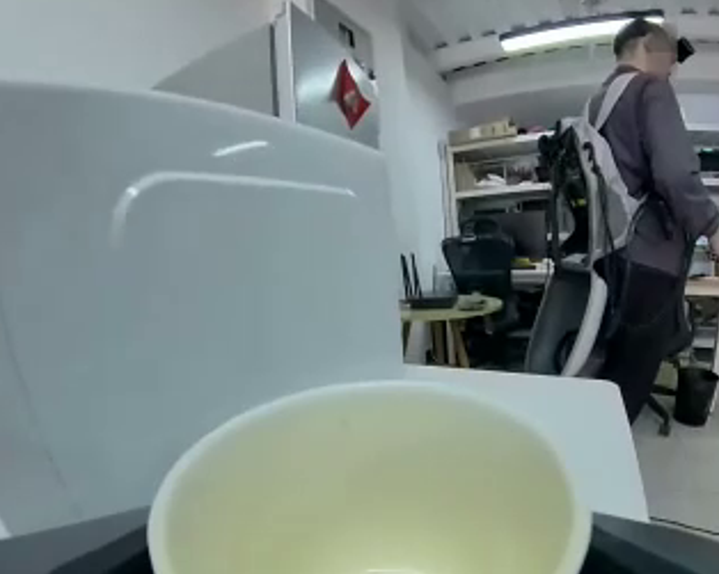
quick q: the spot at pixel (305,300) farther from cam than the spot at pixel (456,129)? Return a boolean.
False
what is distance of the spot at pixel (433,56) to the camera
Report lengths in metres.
3.00
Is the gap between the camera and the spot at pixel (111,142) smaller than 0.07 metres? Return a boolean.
False
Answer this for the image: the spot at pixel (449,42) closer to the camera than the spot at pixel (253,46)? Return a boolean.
False
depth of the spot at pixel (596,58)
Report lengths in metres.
2.50
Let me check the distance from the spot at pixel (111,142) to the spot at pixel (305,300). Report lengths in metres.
0.13
